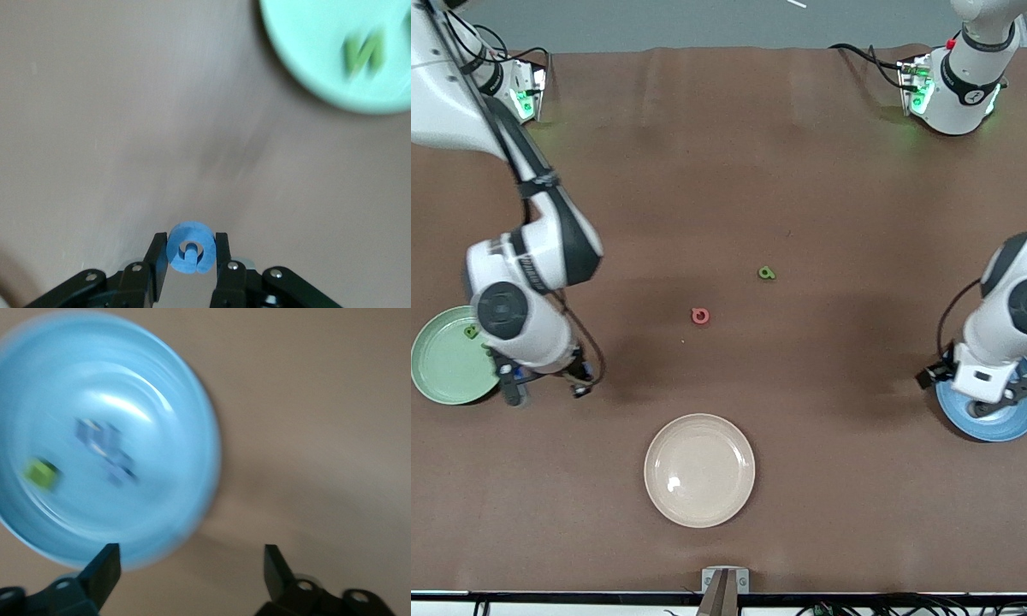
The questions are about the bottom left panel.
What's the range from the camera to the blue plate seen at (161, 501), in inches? 8.3in
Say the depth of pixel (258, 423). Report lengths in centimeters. 20.7cm
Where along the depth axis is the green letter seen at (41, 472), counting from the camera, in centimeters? 21.5cm
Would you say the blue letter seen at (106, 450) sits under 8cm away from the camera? no
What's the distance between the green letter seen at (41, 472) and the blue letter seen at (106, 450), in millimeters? 61mm
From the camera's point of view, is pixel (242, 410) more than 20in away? no
